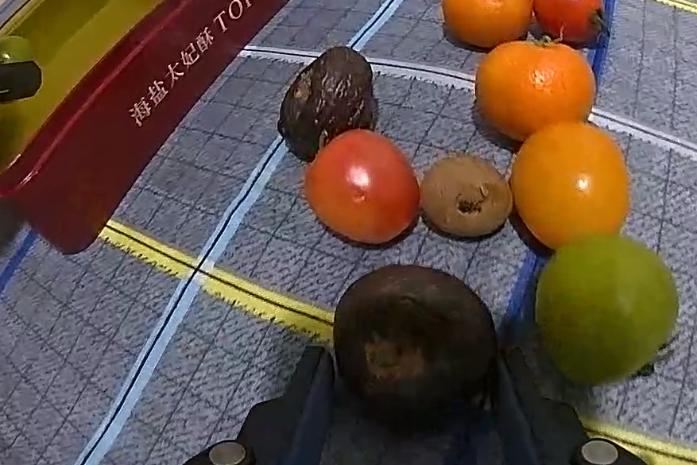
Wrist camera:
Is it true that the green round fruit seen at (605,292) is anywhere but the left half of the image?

yes

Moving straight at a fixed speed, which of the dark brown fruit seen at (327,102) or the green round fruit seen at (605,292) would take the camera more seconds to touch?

the dark brown fruit

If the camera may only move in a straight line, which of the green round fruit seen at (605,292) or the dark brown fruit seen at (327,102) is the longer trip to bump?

the dark brown fruit

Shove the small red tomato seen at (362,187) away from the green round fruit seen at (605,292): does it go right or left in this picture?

left

